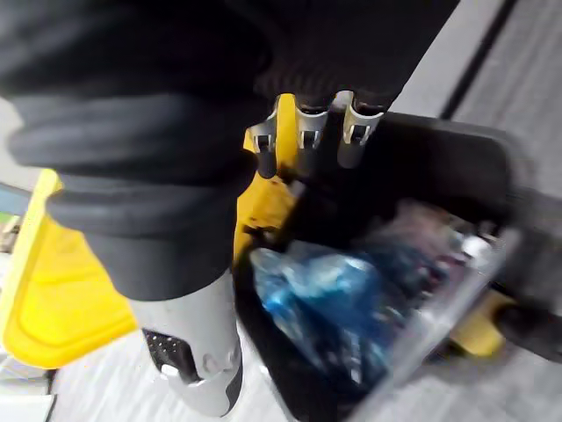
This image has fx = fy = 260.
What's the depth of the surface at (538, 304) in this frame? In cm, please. Estimated at 42.9 centimeters.
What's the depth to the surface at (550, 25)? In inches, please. Approximately 20.2 inches.
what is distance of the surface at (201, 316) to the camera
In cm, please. Somewhere near 6.5 centimeters.
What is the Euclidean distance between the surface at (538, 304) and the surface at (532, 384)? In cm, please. The distance is about 12.6 centimeters.
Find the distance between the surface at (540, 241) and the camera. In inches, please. The surface at (540, 241) sits about 17.7 inches away.
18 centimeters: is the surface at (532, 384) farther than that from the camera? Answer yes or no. yes
